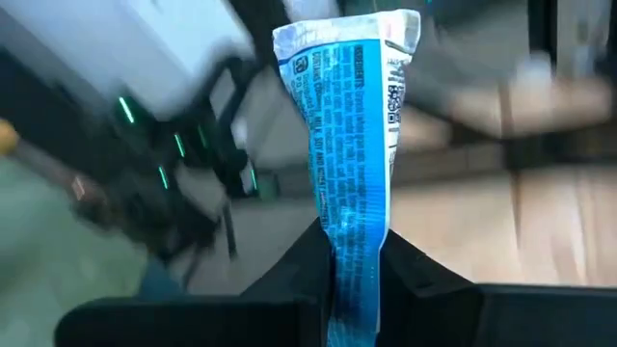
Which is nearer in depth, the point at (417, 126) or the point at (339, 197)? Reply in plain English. Should be the point at (339, 197).
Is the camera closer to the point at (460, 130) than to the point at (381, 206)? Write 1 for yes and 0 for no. 0
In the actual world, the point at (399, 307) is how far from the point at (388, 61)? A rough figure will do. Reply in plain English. About 6 centimeters, straight-line.
